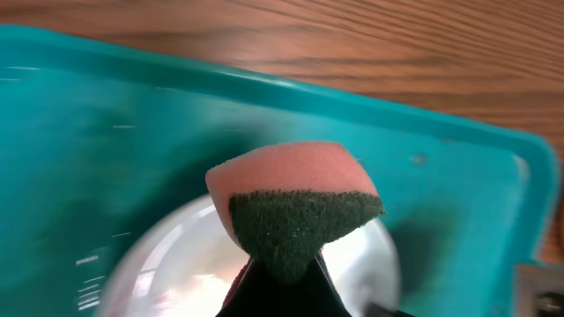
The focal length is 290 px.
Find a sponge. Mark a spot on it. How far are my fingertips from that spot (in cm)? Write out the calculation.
Where the fingertips would meet: pixel (280, 260), depth ≈ 9.5 cm
Sponge: pixel (293, 190), depth ≈ 7.4 cm
Forward = object depth - fingertip depth = 7.4 - 9.5 = -2.1 cm
Right of the fingertips ≈ 0.3 cm
Down from the fingertips ≈ -2.6 cm
Distance = √(forward² + right² + down²) = √((-2.1)² + 0.3² + (-2.6)²) = 3.4 cm
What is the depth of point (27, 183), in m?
0.143
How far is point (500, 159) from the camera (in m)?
0.230
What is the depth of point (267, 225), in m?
0.071
